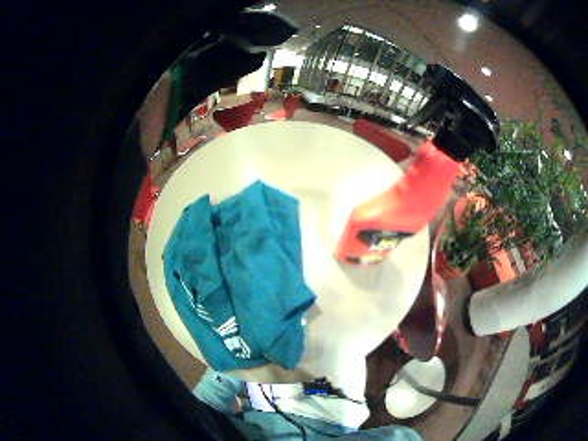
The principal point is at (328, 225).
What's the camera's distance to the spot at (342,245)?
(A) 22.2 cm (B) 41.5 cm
(A)
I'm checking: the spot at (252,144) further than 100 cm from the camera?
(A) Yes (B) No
(B)
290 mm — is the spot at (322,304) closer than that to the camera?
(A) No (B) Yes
(B)
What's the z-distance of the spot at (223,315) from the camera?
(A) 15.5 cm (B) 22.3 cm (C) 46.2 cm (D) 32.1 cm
(A)
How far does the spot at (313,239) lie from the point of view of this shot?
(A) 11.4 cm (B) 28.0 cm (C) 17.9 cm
(B)
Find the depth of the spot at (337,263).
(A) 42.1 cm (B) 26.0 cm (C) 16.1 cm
(B)
